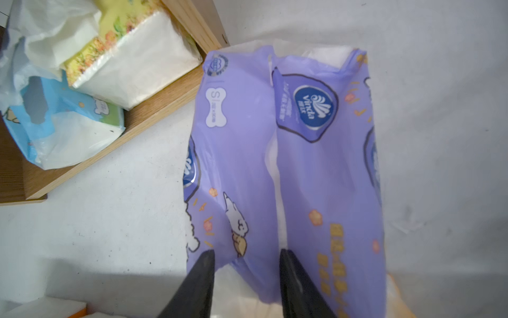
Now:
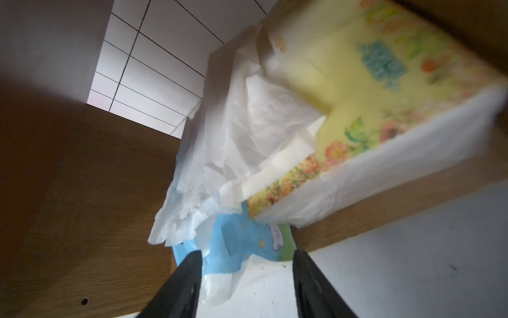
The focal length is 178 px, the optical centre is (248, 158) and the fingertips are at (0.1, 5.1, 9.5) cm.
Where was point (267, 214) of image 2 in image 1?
[81, 82]
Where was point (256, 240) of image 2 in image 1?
[75, 101]
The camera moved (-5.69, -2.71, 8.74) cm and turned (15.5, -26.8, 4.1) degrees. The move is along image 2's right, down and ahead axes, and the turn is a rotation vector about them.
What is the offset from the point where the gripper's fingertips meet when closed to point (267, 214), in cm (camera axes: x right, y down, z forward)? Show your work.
Same point in image 1: (81, 82)
Lens distortion: small
Without the rotation = (81, 82) rotated by (-15.5, 26.8, -4.1) degrees = (199, 152)
Shift in x = 199 - 267 = -68 px
Pixels from centre = 199 - 248 = -49 px
Depth = (focal length · move right - pixels from centre · move ahead) / shift = (178 · (-5.69) - (-49) · 8.74) / (-68) = (-1012.82 - (-428.26)) / (-68) = -584.56 / (-68) = 8.6 cm
Right of the camera ≈ 0.9 cm
Down from the camera ≈ 2.5 cm
Offset = (right, down, depth) - fingertips = (0.9, 2.5, 8.6) - (0.1, 5.1, 9.5) = (0.8, -2.6, -0.9) cm
Between the fingers? no
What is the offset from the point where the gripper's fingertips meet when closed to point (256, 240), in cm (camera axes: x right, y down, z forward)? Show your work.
Same point in image 1: (75, 101)
Lens distortion: small, but non-square pixels can throw off triangulation
Estimated depth ≈ 8.8 cm
Right of the camera ≈ 0.4 cm
Down from the camera ≈ 3.8 cm
Offset = (right, down, depth) - fingertips = (0.4, 3.8, 8.8) - (0.1, 5.1, 9.5) = (0.3, -1.3, -0.7) cm
Between the fingers? maybe
